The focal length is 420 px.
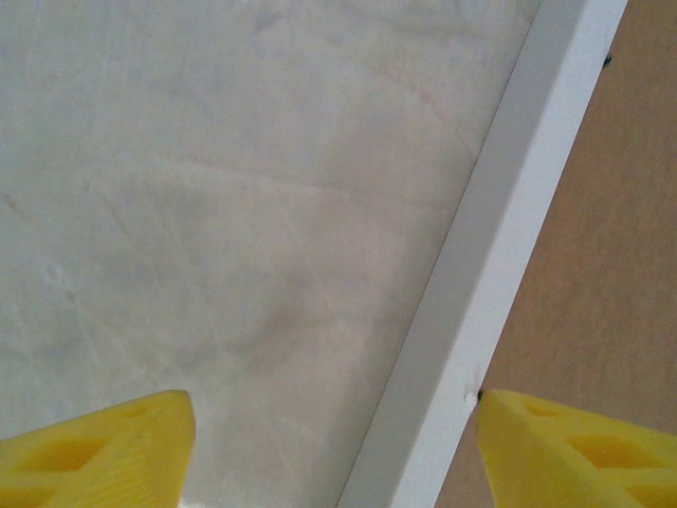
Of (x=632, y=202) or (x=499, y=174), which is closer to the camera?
(x=499, y=174)

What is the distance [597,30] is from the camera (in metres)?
0.15

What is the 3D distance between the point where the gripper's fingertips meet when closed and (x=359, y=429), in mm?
67

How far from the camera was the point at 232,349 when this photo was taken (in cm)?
13.2

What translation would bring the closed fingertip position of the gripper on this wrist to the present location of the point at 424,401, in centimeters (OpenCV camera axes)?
(3.0, 1.3, 4.4)

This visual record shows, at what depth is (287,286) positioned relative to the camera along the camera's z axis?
5.40 inches

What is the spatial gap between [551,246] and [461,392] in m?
0.09

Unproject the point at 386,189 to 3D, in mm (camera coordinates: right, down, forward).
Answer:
(19, -23, 149)

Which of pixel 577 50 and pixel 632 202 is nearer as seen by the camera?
pixel 577 50

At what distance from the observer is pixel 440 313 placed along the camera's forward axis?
14.7cm

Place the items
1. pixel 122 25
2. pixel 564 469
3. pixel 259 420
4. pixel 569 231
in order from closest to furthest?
1. pixel 564 469
2. pixel 122 25
3. pixel 259 420
4. pixel 569 231

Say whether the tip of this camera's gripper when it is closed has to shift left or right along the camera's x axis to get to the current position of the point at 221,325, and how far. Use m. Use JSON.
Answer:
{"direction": "left", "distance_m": 0.035}

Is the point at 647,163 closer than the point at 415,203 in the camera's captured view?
No

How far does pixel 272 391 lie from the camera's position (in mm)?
138

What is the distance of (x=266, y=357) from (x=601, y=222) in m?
0.17

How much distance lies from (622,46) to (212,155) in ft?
0.64

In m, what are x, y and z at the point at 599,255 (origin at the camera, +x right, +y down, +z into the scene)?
(0.128, 0.000, 0.198)

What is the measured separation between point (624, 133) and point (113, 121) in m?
0.22

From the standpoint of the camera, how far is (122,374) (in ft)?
0.39

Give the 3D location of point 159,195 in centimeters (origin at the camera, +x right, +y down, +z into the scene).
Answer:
(-5.0, -1.7, 12.0)

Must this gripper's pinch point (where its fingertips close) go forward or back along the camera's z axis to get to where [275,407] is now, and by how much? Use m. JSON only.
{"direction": "forward", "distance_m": 0.046}

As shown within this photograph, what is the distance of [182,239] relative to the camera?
0.12m

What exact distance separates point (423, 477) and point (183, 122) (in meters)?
0.14

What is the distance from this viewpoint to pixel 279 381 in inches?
5.46

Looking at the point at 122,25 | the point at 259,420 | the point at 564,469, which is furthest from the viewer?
the point at 259,420

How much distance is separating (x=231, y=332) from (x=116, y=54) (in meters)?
0.09

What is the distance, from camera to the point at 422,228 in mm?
156
